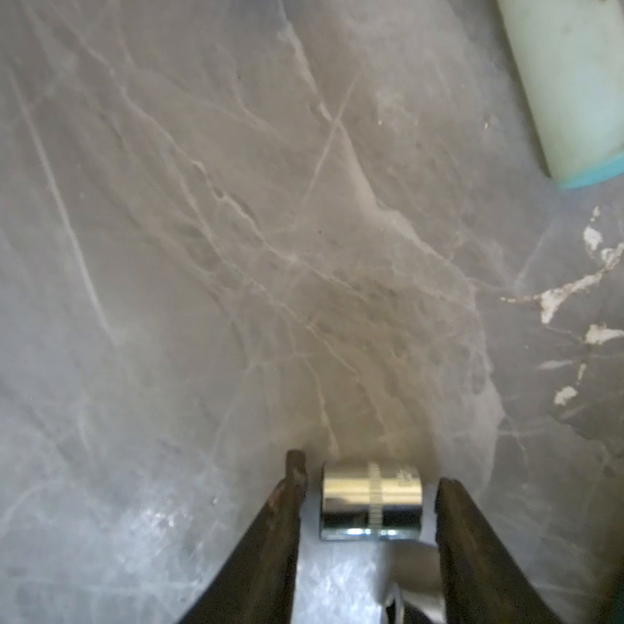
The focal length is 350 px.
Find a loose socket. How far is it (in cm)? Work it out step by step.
Pixel: (372, 499)
Edge pixels: (321, 501), (423, 501)
Apparent size = 423 - 321 = 102 px
True size ≈ 2.6 cm
Distance = focal length × true size / apparent size = 350 × 2.6 / 102 = 8.9 cm
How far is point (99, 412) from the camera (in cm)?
9.1
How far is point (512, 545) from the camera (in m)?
0.106
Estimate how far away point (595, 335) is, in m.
0.108
